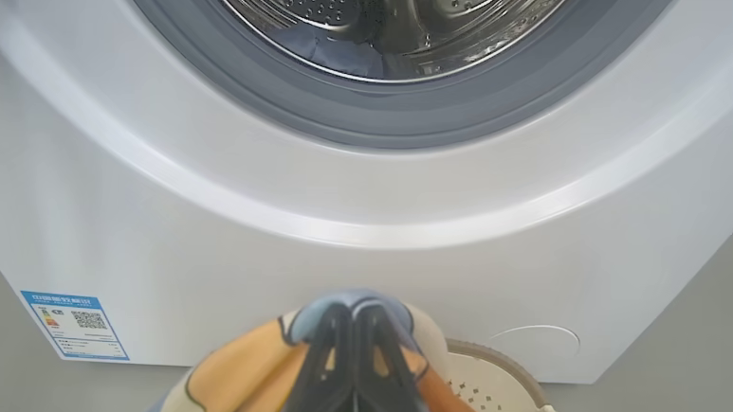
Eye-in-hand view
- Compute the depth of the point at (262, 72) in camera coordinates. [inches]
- 11.9 inches
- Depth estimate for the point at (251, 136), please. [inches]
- 12.8 inches
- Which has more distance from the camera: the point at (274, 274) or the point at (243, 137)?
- the point at (274, 274)
